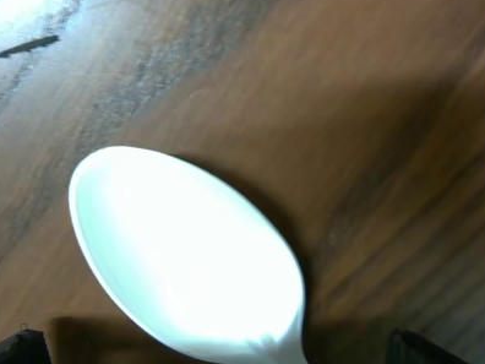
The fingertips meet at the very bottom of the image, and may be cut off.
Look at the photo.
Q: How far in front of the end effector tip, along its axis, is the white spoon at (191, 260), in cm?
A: 1.0
